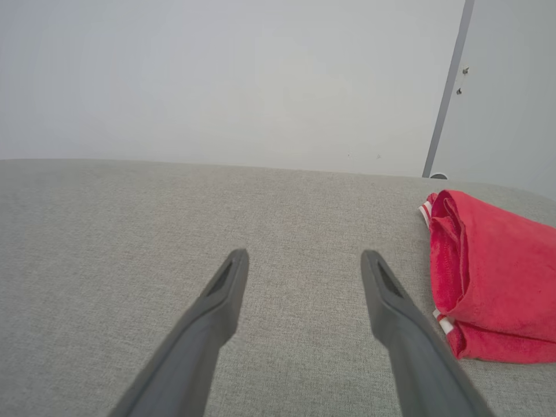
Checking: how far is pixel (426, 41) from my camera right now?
Its depth is about 48.2 cm.

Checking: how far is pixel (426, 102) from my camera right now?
Its depth is about 53.5 cm.

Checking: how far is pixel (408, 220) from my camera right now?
Its depth is about 31.9 cm.

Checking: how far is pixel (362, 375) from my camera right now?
Its depth is about 18.7 cm.

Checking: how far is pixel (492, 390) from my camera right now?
Its depth is about 17.1 cm.

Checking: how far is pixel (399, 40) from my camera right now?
Its depth is about 49.0 cm.

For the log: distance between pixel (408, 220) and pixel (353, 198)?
Best guess: 7.1 cm.

